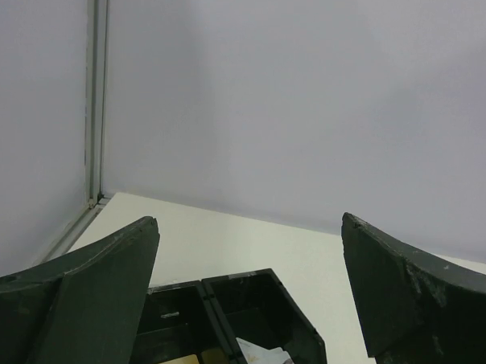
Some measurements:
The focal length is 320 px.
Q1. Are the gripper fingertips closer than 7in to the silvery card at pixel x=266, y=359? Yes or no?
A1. No.

